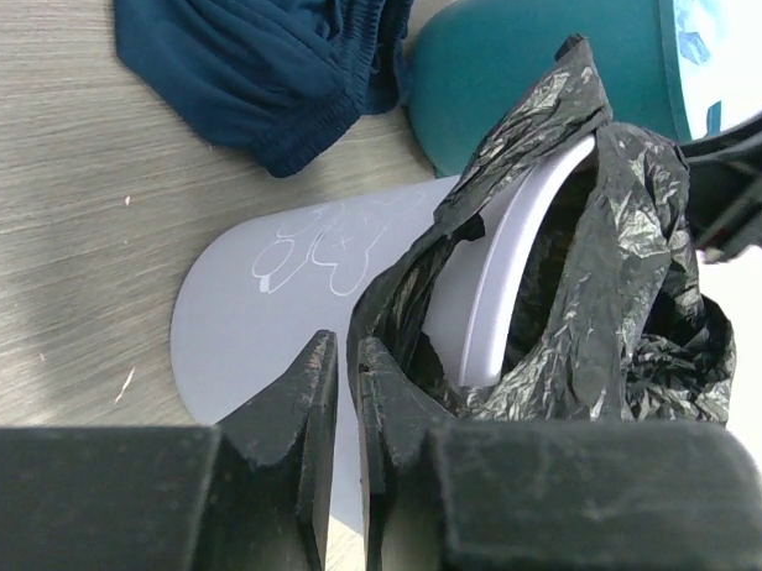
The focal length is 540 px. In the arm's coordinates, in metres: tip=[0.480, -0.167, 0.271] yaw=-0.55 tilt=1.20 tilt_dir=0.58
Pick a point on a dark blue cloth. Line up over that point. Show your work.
Dark blue cloth: pixel (264, 52)
Where the gripper would land: (38, 344)
Gap right in the picture ~ 0.108 m
Gap up in the picture ~ 0.204 m
Picture right, in the arm's axes = (cos(yaw), sin(yaw)) = (cos(-0.55), sin(-0.55)) = (0.853, -0.523)
Picture up, in the arm's axes = (-sin(yaw), cos(yaw)) = (0.523, 0.853)
Move = gap right * picture right + gap up * picture up = 0.108 * (0.853, -0.523) + 0.204 * (0.523, 0.853) = (0.199, 0.118) m
Target = tip + move = (0.480, -0.167) + (0.199, 0.118) = (0.679, -0.049) m
Length of the move = sqrt(0.199**2 + 0.118**2) = 0.231 m
Lined up before moving (within 0.02 m)? 0.231 >= 0.02, so no
